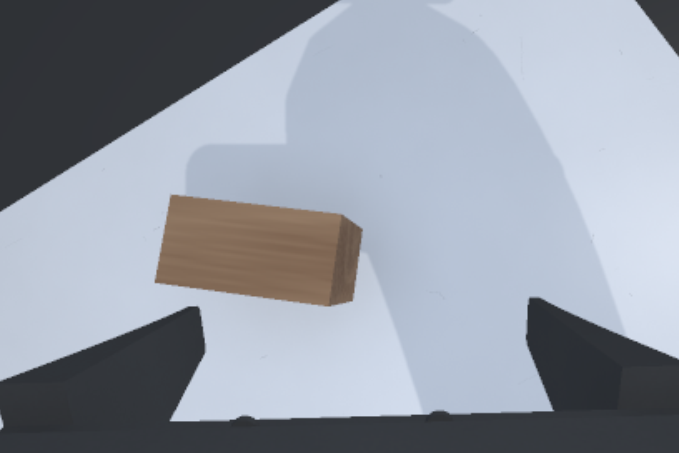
Q1. Checking: how far is the block seen at 260,250 from my camera right now? A rough figure will do. Don't use digits.
A1. Six inches

Q2. Checking: how far is pixel 628,159 from my camera right now? A rough figure will do. Don't use digits.
A2. Eight inches

Q3. Checking: how far is pixel 34,195 from my camera right now? A rough figure will do. Don't use digits.
A3. Eight inches

Q4. Would the jaws have to travel up or down in the wrist-cam image to be aimed directly at the block seen at 260,250?
A4. Up

Q5. how far up or down should you move the gripper, in its own frame, to line up on pixel 34,195? A rough figure will do. Don't use digits.
A5. Up by one inch

Q6. In this wrist-cam shot, is the block seen at 260,250 right of the fingers? Yes or no?
A6. No

Q7. sideways + vertical offset from gripper axis to pixel 628,159
A rough figure will do. Don't use digits.
A7. Right by four inches, up by two inches

Q8. to reach pixel 34,195 do the jaws go right? Yes or no?
A8. No

